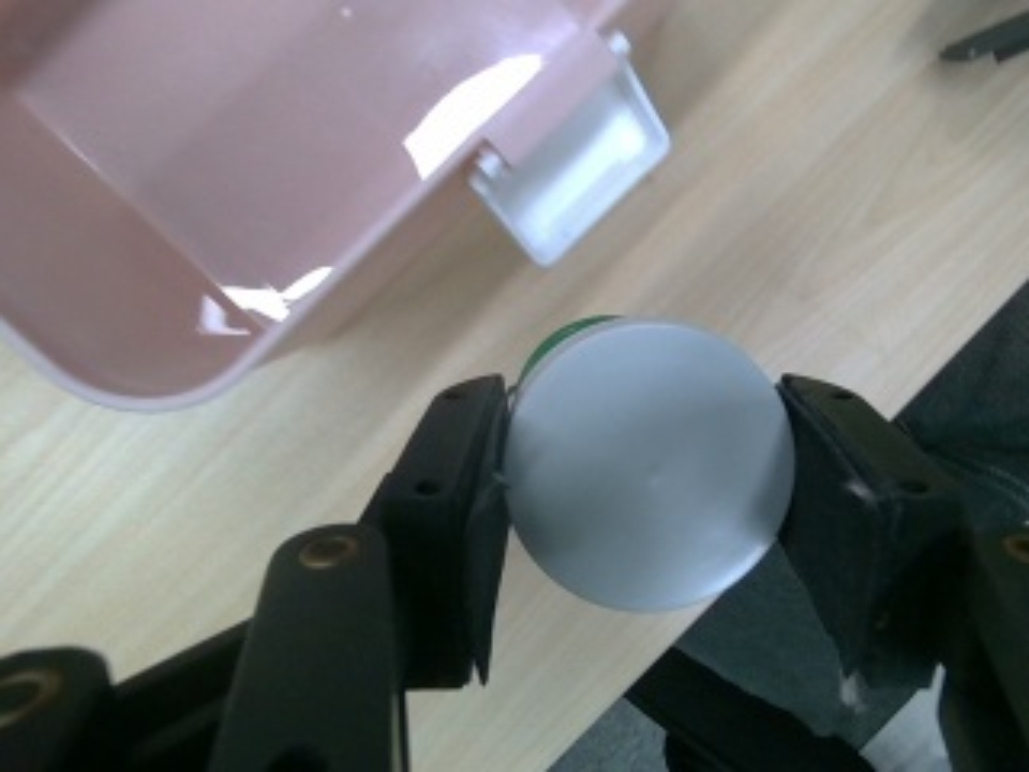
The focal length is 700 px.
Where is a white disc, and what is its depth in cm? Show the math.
Location: (647, 448)
Opposite edges: (506, 464), (792, 464)
Apparent size = 792 - 506 = 286 px
Actual size: about 3.7 cm
Depth = focal length * actual size / apparent size = 700 * 3.7 / 286 = 9.1 cm
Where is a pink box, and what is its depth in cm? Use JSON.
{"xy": [184, 165], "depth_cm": 24.4}
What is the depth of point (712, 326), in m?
0.289
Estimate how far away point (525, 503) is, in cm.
8.9
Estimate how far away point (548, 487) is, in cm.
8.9
